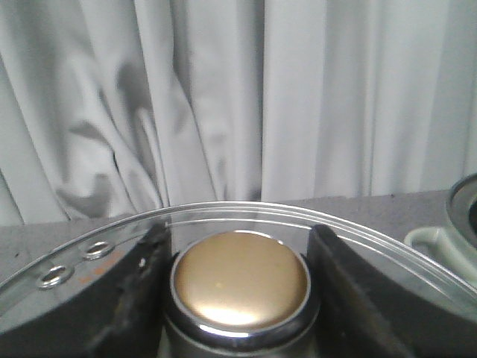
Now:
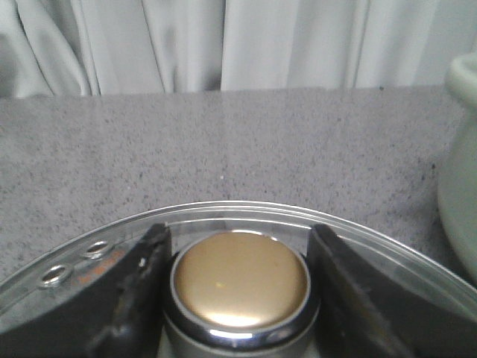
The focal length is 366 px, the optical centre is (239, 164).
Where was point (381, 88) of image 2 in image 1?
[392, 196]
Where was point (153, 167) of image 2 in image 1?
hidden
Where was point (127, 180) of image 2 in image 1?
hidden
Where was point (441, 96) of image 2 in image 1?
[444, 202]
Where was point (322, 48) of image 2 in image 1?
[340, 167]
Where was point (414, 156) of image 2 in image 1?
hidden
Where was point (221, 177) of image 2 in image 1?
hidden
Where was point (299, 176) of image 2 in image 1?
hidden
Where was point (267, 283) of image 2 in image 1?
moved
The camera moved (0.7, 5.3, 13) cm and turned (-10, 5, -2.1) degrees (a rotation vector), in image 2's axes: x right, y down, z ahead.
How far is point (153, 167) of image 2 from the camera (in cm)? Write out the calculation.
Match in image 1: hidden, so can't triangulate
Depth by eye ≈ 31.7 cm
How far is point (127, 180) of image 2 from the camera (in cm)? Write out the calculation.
Match in image 1: hidden, so can't triangulate
Depth by eye ≈ 29.9 cm
